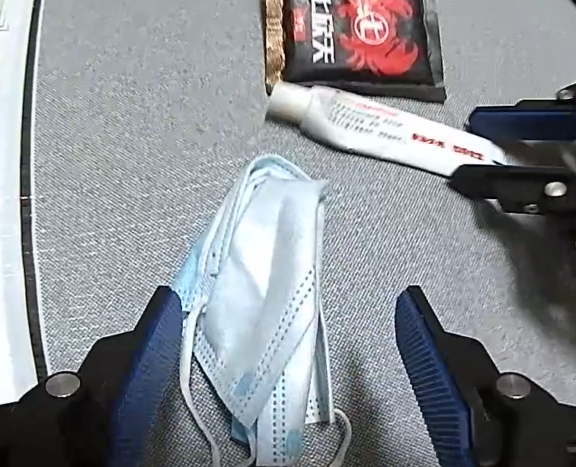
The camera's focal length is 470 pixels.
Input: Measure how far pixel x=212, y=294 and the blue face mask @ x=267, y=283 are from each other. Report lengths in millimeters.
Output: 18 mm
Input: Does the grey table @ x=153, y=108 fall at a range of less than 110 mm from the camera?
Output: no
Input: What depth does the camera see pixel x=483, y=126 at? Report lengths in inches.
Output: 8.1 in
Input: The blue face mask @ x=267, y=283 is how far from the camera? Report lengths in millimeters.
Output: 146 mm
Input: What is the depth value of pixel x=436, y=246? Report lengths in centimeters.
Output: 18.8 cm
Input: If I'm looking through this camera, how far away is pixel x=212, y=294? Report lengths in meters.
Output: 0.148 m
